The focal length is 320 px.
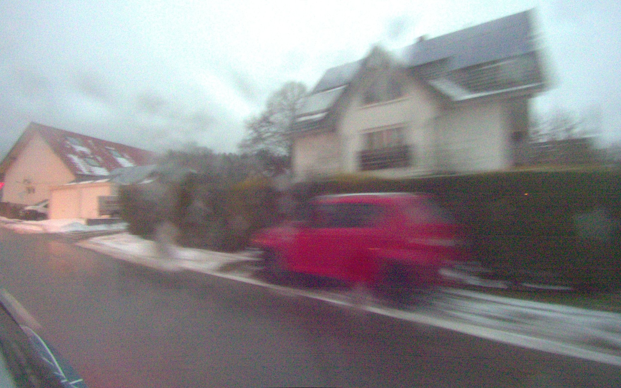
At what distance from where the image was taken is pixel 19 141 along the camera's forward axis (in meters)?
31.7

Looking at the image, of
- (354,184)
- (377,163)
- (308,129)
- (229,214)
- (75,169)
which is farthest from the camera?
(75,169)

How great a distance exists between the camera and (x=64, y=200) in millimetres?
23098

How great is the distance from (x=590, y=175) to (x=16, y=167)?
4362cm

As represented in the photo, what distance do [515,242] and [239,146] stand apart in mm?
29025

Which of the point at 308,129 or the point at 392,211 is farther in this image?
the point at 308,129

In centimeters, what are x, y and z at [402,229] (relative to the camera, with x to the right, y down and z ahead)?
(133, 49, 444)

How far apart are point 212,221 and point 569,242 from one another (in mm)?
8309

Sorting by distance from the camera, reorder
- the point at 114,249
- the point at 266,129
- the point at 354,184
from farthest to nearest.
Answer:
the point at 266,129 > the point at 114,249 > the point at 354,184

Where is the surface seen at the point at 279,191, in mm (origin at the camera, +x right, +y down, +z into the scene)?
(-659, -42, 8122)

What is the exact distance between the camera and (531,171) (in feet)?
16.7

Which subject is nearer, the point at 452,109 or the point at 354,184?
the point at 452,109

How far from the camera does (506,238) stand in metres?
5.24

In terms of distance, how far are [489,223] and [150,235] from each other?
11.4m

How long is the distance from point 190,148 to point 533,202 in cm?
2653

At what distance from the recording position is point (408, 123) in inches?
546

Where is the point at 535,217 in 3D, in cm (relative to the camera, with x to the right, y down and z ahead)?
(360, 37, 506)

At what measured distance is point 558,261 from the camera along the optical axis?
16.3 ft

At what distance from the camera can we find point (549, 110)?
5000 mm

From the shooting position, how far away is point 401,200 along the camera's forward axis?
4.59m

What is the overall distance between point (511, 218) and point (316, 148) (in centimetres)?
1272

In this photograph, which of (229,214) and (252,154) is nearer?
(229,214)

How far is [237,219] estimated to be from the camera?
9.01 m
